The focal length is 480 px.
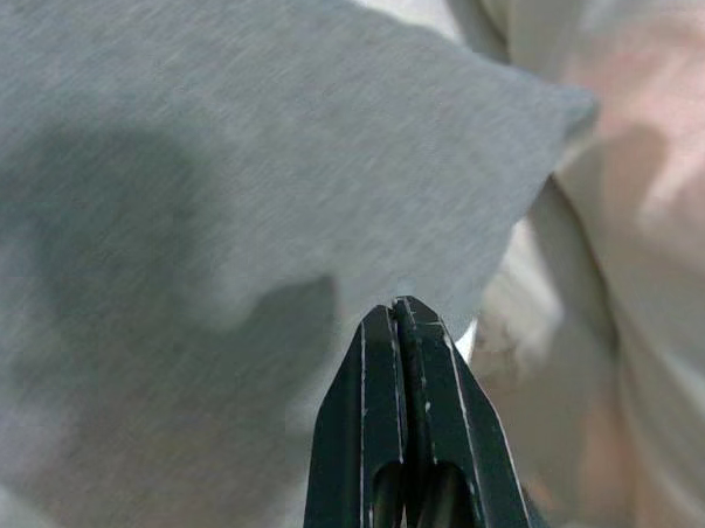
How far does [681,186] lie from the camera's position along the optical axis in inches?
8.53

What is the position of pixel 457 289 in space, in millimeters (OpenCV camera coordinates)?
(44, 11, 201)

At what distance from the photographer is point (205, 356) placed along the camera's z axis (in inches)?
6.13

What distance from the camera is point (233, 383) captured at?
6.20 inches

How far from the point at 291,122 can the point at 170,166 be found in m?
0.046

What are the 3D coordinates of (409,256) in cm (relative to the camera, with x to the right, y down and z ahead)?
(2.2, -0.3, 18.3)

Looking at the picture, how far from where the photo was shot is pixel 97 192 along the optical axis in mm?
152

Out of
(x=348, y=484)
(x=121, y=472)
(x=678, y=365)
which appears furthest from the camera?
(x=678, y=365)

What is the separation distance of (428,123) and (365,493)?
168 mm

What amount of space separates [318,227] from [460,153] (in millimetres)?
77

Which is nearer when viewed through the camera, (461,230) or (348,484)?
(348,484)

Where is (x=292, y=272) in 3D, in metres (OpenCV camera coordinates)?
(-0.020, 0.003, 0.165)

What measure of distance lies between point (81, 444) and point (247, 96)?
12.9 centimetres

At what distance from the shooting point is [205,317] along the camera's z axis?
0.511 feet

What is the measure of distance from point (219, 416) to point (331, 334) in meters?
0.045

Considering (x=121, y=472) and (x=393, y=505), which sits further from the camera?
(x=121, y=472)

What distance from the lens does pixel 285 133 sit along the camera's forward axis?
172 millimetres

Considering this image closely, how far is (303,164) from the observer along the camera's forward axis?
0.565 ft

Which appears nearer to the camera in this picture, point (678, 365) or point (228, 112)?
point (228, 112)

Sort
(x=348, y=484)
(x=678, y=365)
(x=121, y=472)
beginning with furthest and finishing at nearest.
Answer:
(x=678, y=365) → (x=121, y=472) → (x=348, y=484)

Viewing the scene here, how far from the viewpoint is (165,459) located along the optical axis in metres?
0.157

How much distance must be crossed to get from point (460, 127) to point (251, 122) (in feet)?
0.306

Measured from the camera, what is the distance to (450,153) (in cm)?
20.3
